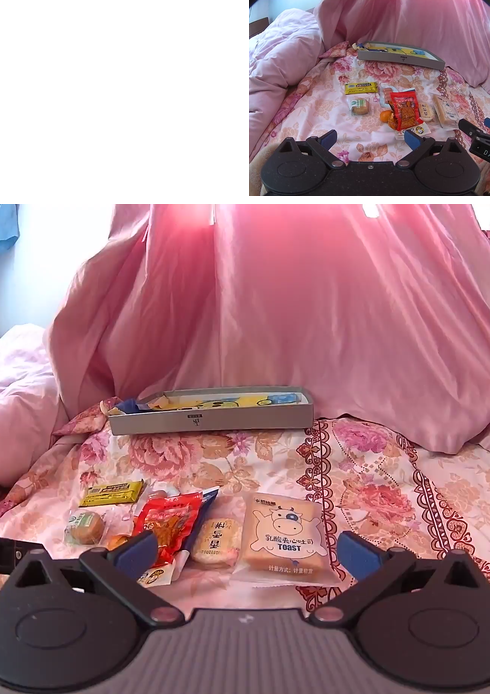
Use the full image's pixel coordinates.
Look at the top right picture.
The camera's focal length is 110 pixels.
Is it the white sauce packet located at (417, 130) or the flat grey box located at (401, 58) that's closer to the camera?

The white sauce packet, I think.

How far is the little orange located at (385, 115) from where the picture was taken?

Roughly 285 millimetres from the viewpoint.

If I'm looking through this camera, how far away is the shiny gold-wrapped sweet located at (392, 120)?

Roughly 272 millimetres.

Is the sausage pack located at (387, 96) nearer than 700 millimetres to the camera or not? (Y/N)

Y.

Please tell me whether the spot at pixel (406, 14) or the red snack bag located at (406, 110) is farther from the camera.

Probably the spot at pixel (406, 14).

Which has more distance from the camera: the yellow bar located at (361, 88) or the spot at pixel (278, 142)?

The yellow bar located at (361, 88), I'd say.

How much further away from here is the spot at pixel (438, 132) than the spot at pixel (279, 148)?

I'd say 188 millimetres.

How far away does the flowery bed sheet located at (321, 84) sit from the point where this was shot?

It's 401 millimetres away.

